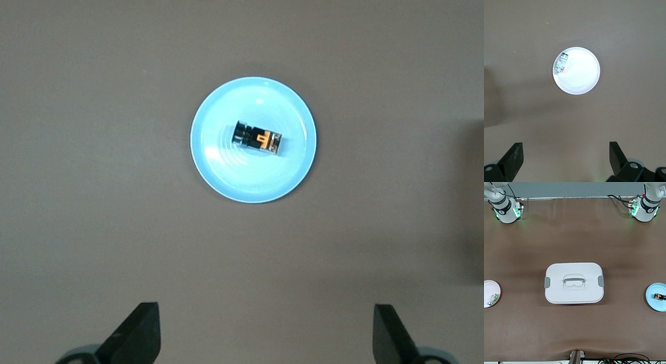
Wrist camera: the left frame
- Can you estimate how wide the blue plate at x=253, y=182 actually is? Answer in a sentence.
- The true width of the blue plate at x=253, y=182 is 18.8cm.
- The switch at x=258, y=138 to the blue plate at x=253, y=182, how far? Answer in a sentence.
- As the crow flies, the switch at x=258, y=138 to the blue plate at x=253, y=182 is 7.0cm.
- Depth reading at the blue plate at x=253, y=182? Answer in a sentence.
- The depth at the blue plate at x=253, y=182 is 55.0cm.
